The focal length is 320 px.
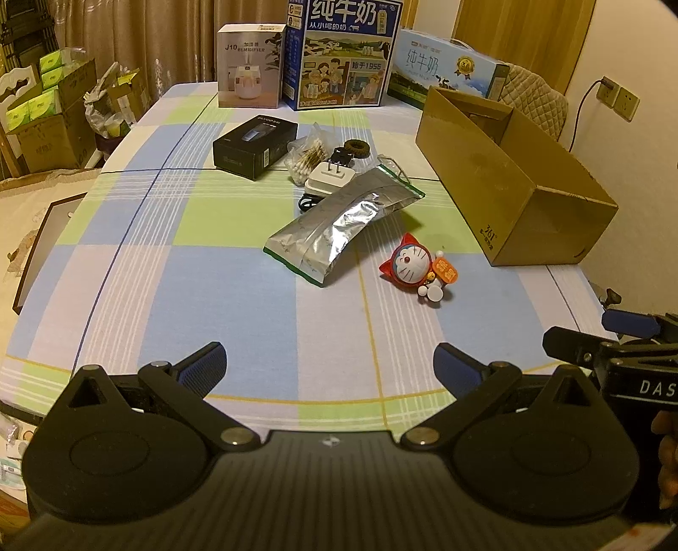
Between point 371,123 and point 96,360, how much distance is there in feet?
2.076

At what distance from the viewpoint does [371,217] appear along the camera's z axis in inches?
12.97

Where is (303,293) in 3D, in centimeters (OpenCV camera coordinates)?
(-2.8, 2.4, 31.9)

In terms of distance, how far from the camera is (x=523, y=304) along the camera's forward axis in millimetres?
343

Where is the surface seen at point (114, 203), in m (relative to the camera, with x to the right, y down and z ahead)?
(-0.316, -0.096, 0.376)

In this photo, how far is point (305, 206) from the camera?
1.285 feet

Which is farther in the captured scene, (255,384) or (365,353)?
(365,353)

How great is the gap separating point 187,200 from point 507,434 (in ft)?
1.429

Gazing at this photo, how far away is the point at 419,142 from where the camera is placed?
57.0cm

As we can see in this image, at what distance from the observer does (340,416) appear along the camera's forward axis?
0.241m

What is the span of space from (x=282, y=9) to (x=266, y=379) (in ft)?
5.455

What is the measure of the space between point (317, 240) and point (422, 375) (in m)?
0.168

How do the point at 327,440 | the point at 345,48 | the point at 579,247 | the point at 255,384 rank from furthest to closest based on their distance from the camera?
the point at 345,48, the point at 579,247, the point at 255,384, the point at 327,440

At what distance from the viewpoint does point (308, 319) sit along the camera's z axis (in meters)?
0.299

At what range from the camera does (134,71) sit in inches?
35.27

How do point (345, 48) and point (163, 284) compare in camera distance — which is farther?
point (345, 48)

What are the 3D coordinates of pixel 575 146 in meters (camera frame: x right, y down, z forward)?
(0.838, -0.420, 0.786)

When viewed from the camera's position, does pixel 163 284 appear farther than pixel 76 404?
Yes

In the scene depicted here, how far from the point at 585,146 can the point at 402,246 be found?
0.960 meters

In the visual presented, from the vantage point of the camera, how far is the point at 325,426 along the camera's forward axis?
0.235 metres

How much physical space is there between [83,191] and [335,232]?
942 millimetres

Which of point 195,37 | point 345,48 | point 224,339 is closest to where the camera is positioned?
point 224,339

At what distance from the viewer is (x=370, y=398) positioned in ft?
0.833
